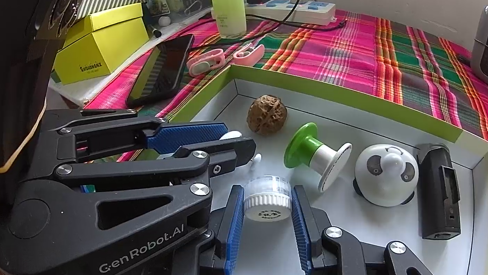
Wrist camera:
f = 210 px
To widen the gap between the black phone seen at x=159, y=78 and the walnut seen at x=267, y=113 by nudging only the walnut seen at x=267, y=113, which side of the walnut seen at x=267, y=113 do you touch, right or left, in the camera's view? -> Left.
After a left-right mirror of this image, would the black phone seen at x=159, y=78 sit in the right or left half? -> Right.
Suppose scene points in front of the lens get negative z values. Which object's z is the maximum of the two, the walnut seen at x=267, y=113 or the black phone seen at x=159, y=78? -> The walnut.
